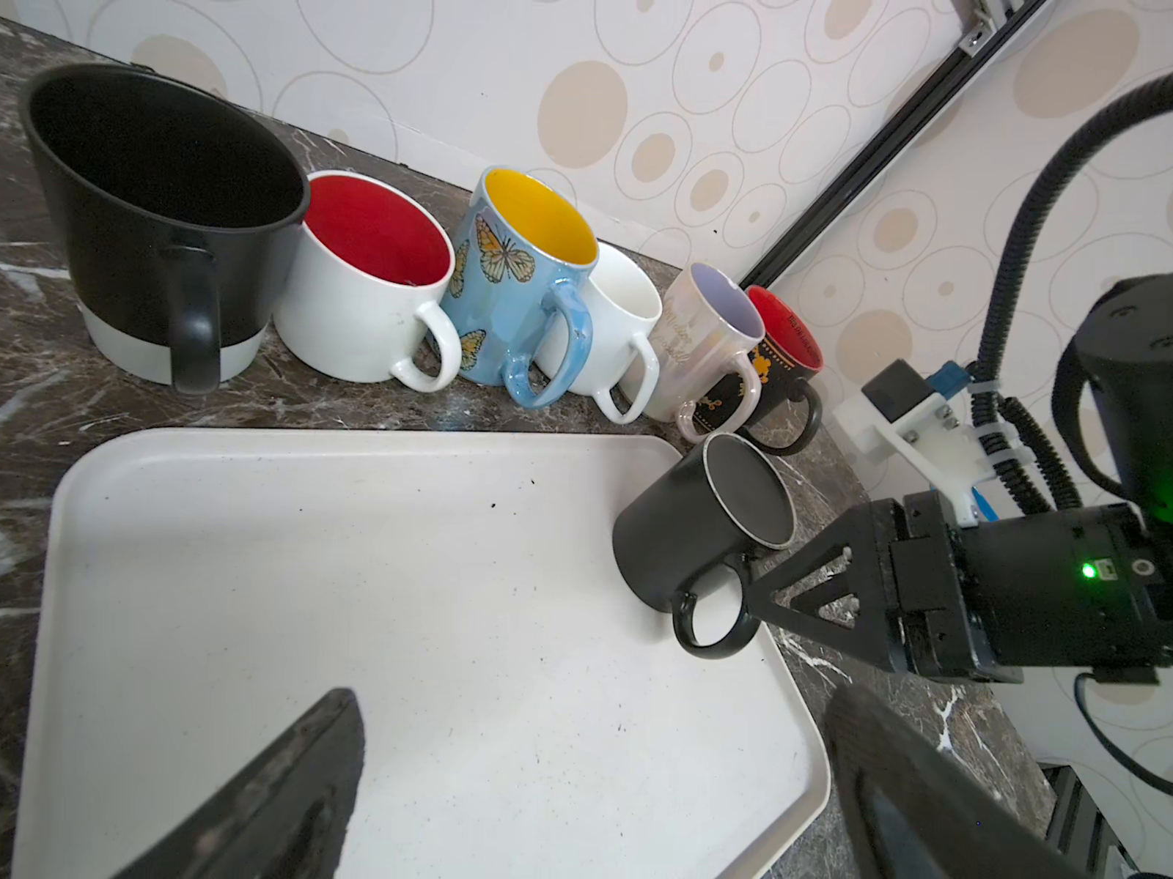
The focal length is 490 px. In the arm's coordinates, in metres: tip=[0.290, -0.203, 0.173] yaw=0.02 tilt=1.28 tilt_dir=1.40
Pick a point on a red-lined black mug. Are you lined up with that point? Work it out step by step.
Red-lined black mug: pixel (786, 358)
Where the gripper would land, going straight down: (365, 837)
Error right in the picture ≈ 0.239 m
Error up in the picture ≈ 0.325 m
Picture right, in the arm's axes = (cos(yaw), sin(yaw)) = (cos(0.02), sin(0.02)) = (1.000, 0.020)
Picture up, in the arm's axes = (-sin(yaw), cos(yaw)) = (-0.020, 1.000)
Move = error right × picture right + error up × picture up = 0.239 × (1.000, 0.020) + 0.325 × (-0.020, 1.000) = (0.232, 0.330) m
New position = tip + move = (0.290, -0.203) + (0.232, 0.330) = (0.522, 0.127) m
Distance to move = √(0.232² + 0.330²) = 0.403 m
Lined up (within 0.02 m)? 0.403 ≥ 0.02, so no
